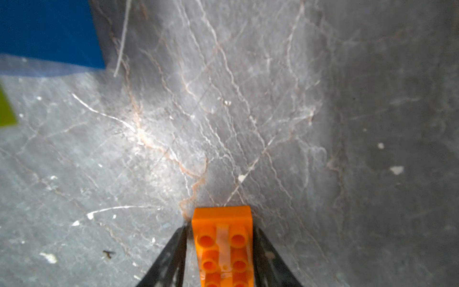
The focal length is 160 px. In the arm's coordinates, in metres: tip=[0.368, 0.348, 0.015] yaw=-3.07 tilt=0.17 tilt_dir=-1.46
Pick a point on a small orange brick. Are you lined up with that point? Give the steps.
Small orange brick: pixel (224, 248)
Spot straight below the gripper: (222, 235)
Error right in the image ~ 0.001 m
Error up in the image ~ 0.000 m
Image right, in the arm's axes = (cos(yaw), sin(yaw)) = (cos(-3.07), sin(-3.07)) = (-0.997, -0.072)
Image up, in the arm's axes = (-sin(yaw), cos(yaw)) = (0.072, -0.997)
Move = error right * image right + error up * image up = 0.001 * (-0.997, -0.072) + 0.000 * (0.072, -0.997) = (-0.001, 0.000) m
Target = tip + move = (0.368, 0.348) + (-0.001, 0.000) = (0.367, 0.348) m
Distance to move = sqrt((-0.001)**2 + 0.000**2) = 0.001 m
Lined up (within 0.02 m)? 0.001 < 0.02, so yes
